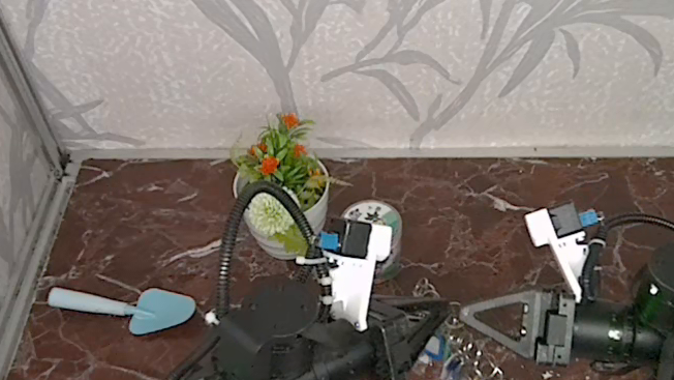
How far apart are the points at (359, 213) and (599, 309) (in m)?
0.439
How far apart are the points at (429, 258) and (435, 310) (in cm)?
41.2
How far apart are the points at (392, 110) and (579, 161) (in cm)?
31.6
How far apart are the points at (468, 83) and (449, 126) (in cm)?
8.8
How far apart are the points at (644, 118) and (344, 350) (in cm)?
81.2
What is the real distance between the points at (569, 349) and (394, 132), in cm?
66.3
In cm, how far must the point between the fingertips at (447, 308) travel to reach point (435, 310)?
1.8
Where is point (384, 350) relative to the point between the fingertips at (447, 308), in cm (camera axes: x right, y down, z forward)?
-5.9, 2.5, -8.6
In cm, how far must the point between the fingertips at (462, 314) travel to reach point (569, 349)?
10.9
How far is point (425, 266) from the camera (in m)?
1.101
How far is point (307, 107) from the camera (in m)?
1.219
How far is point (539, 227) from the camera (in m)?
0.703
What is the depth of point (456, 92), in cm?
120.2
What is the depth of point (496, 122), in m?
1.253
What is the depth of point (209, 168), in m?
1.233
